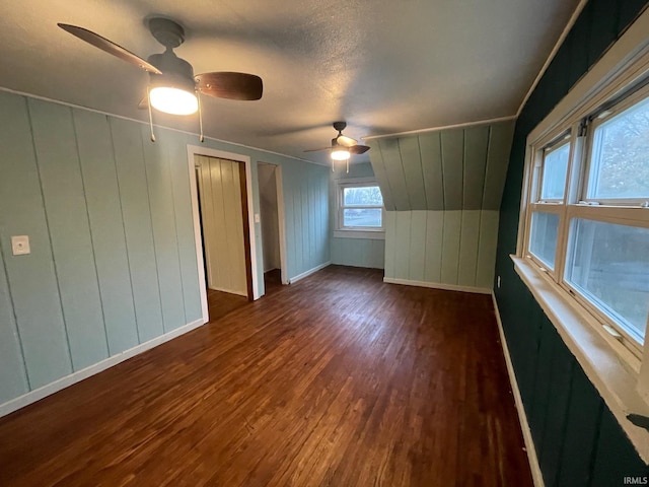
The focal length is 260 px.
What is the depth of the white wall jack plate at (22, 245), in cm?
182.0
